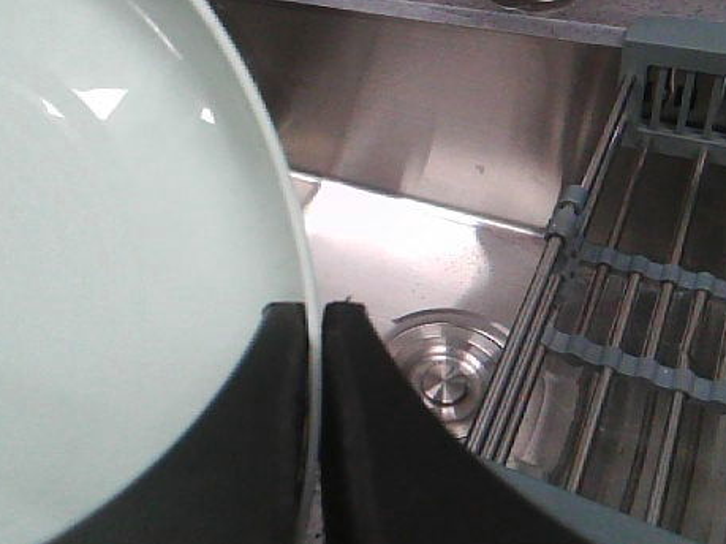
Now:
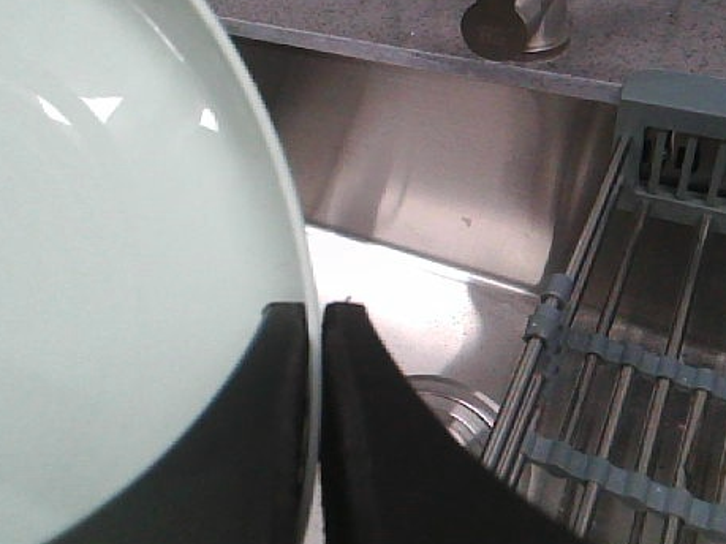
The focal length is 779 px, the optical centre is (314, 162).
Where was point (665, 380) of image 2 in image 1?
[668, 283]
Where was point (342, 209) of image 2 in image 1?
[358, 163]
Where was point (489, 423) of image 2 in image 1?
[502, 344]
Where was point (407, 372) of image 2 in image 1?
[426, 307]
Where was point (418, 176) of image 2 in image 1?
[433, 127]
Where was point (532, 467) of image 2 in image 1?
[551, 358]
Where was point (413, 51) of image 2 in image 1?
[432, 5]
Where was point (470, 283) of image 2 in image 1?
[483, 228]
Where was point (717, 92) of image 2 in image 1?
[712, 33]
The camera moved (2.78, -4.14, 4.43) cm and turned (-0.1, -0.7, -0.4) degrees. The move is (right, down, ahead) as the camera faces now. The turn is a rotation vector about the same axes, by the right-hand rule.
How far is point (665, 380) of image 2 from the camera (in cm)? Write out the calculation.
Match in image 1: (668, 283)
Lens distortion: small
Without the rotation = (668, 283) rotated by (0.1, 0.7, 0.4) degrees = (679, 285)
Shift in y = 285 - 380 = -95 px
Pixels from centre = 285 - 162 = 123 px
Depth = (focal length × move down - pixels from centre × move ahead) / shift = (779 × (-4.14) - 123 × 4.43) / (-95) = (-3225.06 - 544.89) / (-95) = -3769.95 / (-95) = 39.7 cm
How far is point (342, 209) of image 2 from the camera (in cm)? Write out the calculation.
Match in image 1: (358, 163)
Lens distortion: small
Without the rotation = (358, 163) rotated by (0.1, 0.7, 0.4) degrees = (368, 162)
Shift in y = 162 - 209 = -47 px
Pixels from centre = 162 - 162 = 0 px
Depth = (focal length × move down - pixels from centre × move ahead) / shift = (779 × (-4.14) - 0 × 4.43) / (-47) = (-3225.06 - 0) / (-47) = -3225.06 / (-47) = 68.6 cm
